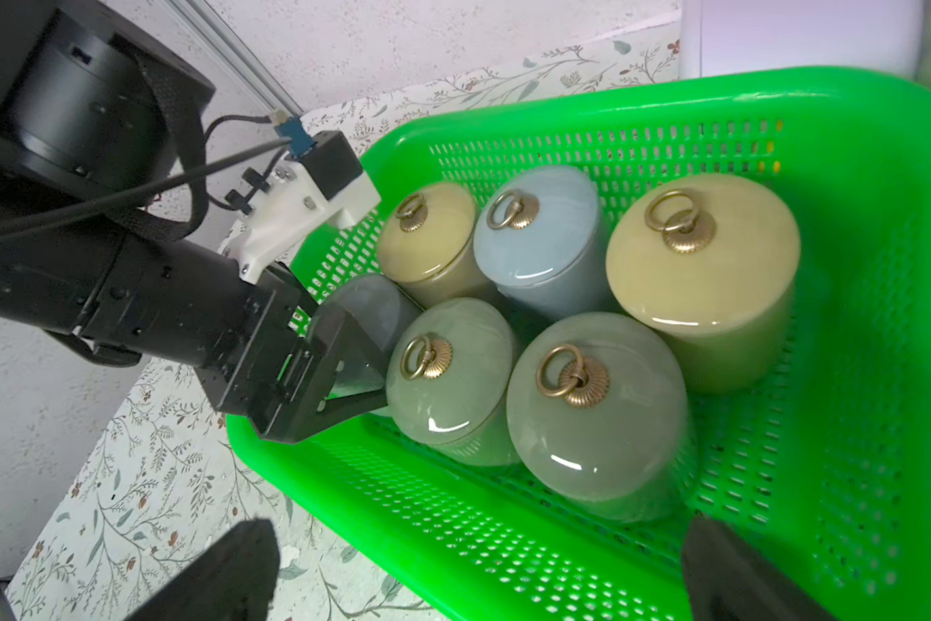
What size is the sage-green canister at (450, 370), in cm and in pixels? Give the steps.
True span: about 8.2 cm
Edges: (450, 299), (452, 457)
Span in pixels = sqrt((452 - 450)^2 + (457 - 299)^2) = 158 px
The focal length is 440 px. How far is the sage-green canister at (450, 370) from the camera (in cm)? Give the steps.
Depth = focal length * true span / span in pixels = 440 * 8.2 / 158 = 22.8 cm
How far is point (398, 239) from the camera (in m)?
0.301
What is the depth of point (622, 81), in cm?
42.2
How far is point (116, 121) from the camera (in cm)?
16.2
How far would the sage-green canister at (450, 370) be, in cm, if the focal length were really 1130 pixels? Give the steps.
Depth = focal length * true span / span in pixels = 1130 * 8.2 / 158 = 58.6 cm
